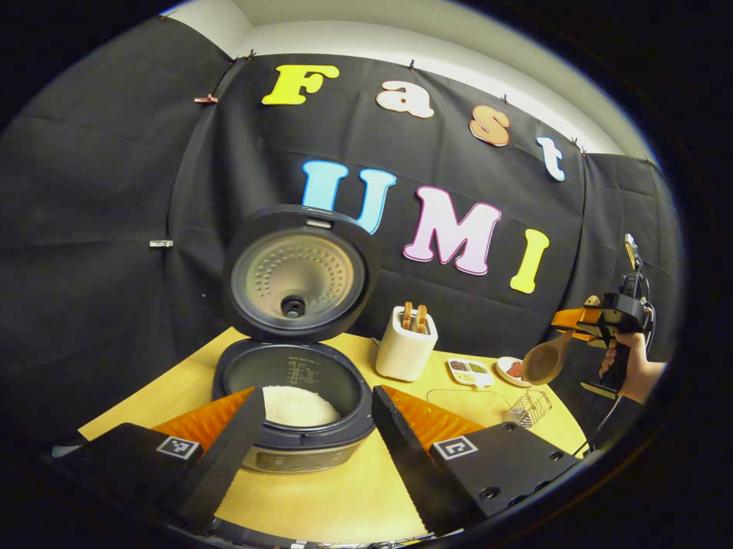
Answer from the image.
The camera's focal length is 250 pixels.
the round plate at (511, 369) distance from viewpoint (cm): 74
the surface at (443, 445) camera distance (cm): 7
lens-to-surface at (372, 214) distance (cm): 88
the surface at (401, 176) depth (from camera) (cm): 87
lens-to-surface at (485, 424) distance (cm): 44
